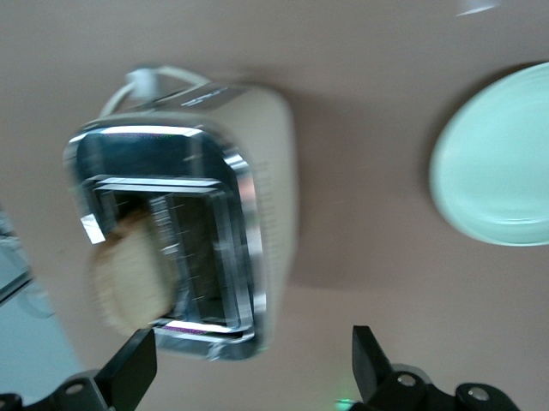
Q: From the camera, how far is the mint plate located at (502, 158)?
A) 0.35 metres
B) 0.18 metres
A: A
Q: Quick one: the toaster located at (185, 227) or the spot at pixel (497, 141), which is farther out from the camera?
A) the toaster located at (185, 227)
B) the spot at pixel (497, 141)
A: B
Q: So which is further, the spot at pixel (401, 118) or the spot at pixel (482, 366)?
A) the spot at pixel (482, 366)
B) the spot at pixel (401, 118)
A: A
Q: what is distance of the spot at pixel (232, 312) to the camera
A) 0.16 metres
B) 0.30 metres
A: B
